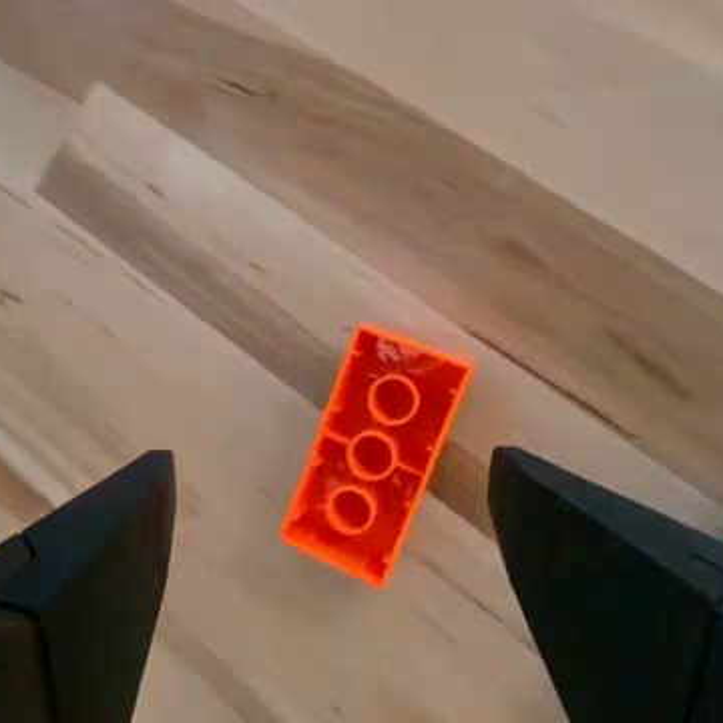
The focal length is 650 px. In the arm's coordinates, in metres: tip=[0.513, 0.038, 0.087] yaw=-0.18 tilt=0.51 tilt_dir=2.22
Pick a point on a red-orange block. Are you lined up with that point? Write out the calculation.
Red-orange block: pixel (376, 456)
Going straight down, the gripper lands at: (415, 428)
Offset right in the image: about -0.010 m
Offset up in the image: about -0.008 m
Image right, in the arm's axes = (cos(yaw), sin(yaw)) = (cos(-0.18), sin(-0.18)) = (0.984, -0.179)
Image up, in the arm's axes = (-sin(yaw), cos(yaw)) = (0.179, 0.984)
Move = offset right * image right + offset up * image up = -0.010 * (0.984, -0.179) + (-0.008) * (0.179, 0.984) = (-0.011, -0.006) m
New position = tip + move = (0.513, 0.038) + (-0.011, -0.006) = (0.502, 0.032) m
Length of the move = sqrt((-0.011)^2 + (-0.006)^2) = 0.013 m
Lined up (within 0.02 m)? 0.013 < 0.02, so yes
